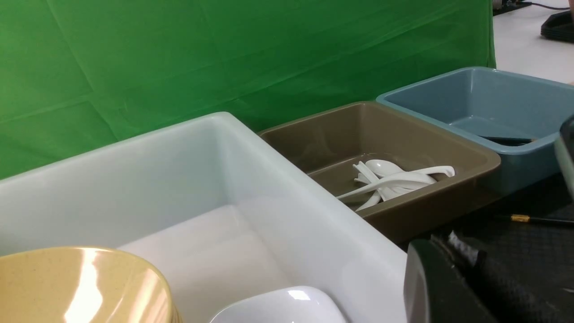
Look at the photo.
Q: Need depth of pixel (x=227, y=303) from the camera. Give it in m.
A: 0.466 meters
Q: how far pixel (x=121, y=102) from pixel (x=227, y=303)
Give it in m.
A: 0.304 meters
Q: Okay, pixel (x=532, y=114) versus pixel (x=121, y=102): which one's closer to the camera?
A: pixel (x=121, y=102)
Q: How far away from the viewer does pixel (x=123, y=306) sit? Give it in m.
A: 0.360 meters
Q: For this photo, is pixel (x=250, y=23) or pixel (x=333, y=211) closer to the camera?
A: pixel (x=333, y=211)
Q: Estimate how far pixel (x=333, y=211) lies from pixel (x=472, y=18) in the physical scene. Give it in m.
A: 0.615 meters
